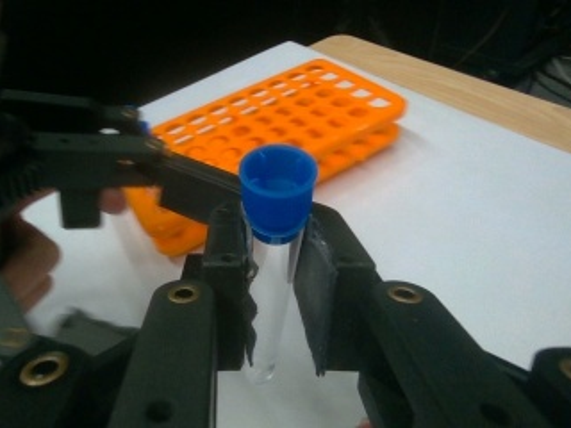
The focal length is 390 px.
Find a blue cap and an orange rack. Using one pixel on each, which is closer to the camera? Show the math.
Blue cap: at (277, 166), depth ≈ 7.2 cm
Orange rack: at (316, 109), depth ≈ 33.9 cm
Compare the depths: 7.2 < 33.9
Closer to the camera: blue cap
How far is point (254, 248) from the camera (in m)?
0.080
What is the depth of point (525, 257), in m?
0.259
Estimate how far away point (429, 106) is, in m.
0.395
